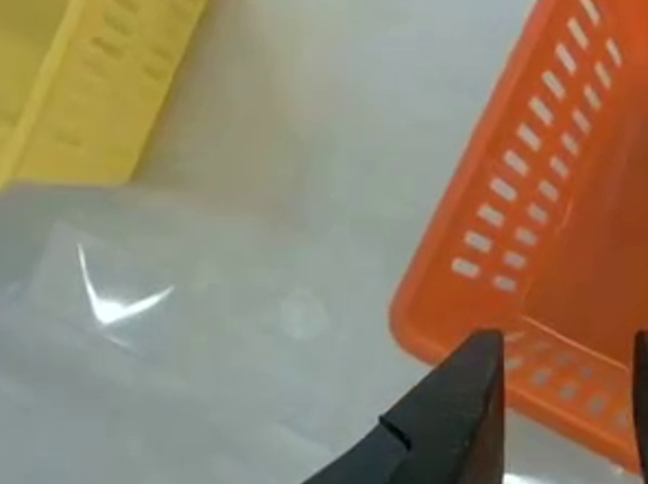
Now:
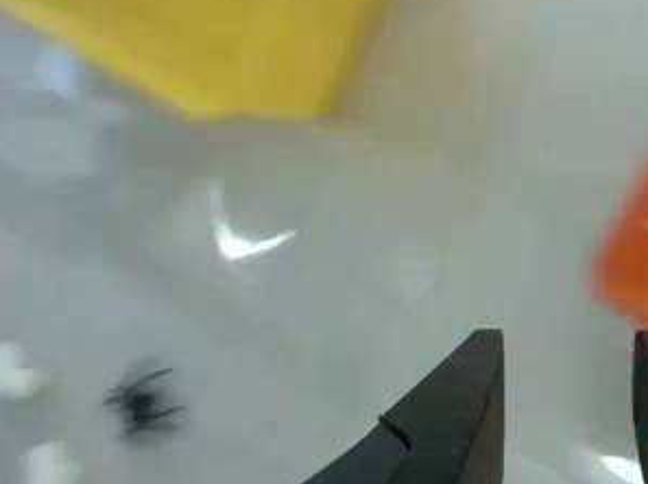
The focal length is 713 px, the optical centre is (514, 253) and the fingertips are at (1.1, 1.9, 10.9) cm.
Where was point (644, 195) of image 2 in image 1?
[445, 236]
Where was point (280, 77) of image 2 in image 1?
[69, 146]
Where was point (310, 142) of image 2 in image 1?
[120, 209]
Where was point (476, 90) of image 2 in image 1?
[292, 145]
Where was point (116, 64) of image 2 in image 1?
out of view
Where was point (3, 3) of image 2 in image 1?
out of view
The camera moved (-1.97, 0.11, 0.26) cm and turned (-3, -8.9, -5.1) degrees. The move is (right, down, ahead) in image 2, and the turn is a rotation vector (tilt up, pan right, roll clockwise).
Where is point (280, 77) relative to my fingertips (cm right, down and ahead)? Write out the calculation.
Same point in image 1: (69, 146)
Lens distortion: small
With the camera's turn undone = (69, 146) rotated by (3, 8.9, 5.1) degrees = (218, 85)
Parallax in x = 218 − 280 = -62 px
Pixels from centre = 218 − 514 = -296 px
Depth = (focal length × move right − pixels from centre × move ahead) / parallax = (713 × (-1.97) − (-296) × 0.26) / (-62) = (-1404.61 − (-76.96)) / (-62) = -1327.65 / (-62) = 21.4 cm
Right of the camera = (x − centre x) × depth / focal length = (280 − 514) × 21.4 / 713 = -7.0 cm
Down from the camera = (y − centre y) × depth / focal length = (77 − 253) × 21.4 / 713 = -5.3 cm
From the fingertips = (right, down, depth) − fingertips = (-7.0, -5.3, 21.4) − (1.1, 1.9, 10.9) = (-8.1, -7.2, 10.5) cm
Between the fingers? no
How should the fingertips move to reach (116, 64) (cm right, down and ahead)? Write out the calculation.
Same point in image 1: out of view, so can't triangulate
Depth ≈ 21.0 cm
Right of the camera ≈ -11.9 cm
Down from the camera ≈ -5.6 cm
From the fingertips = (right, down, depth) − fingertips = (-11.9, -5.6, 21.0) − (1.1, 1.9, 10.9) = (-13.0, -7.5, 10.1) cm
Between the fingers? no
